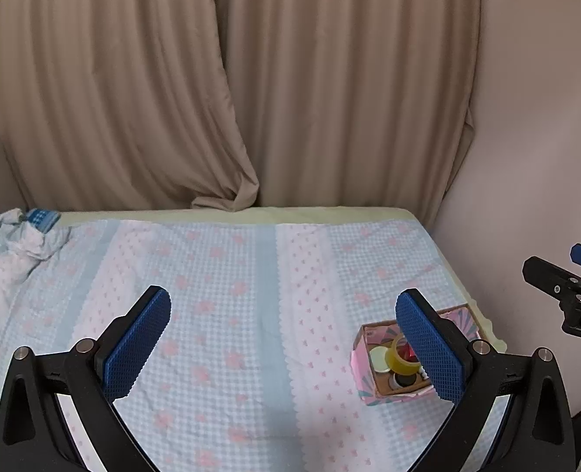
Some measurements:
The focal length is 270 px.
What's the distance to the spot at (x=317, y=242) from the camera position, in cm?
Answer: 92.3 cm
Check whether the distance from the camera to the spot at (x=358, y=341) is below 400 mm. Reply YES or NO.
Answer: NO
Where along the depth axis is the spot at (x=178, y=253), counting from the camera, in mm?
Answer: 858 mm
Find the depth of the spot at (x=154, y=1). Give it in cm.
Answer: 49.3 cm
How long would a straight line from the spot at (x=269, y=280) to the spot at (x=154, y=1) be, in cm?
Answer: 94.9 cm
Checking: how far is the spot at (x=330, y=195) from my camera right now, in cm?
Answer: 112.0 cm
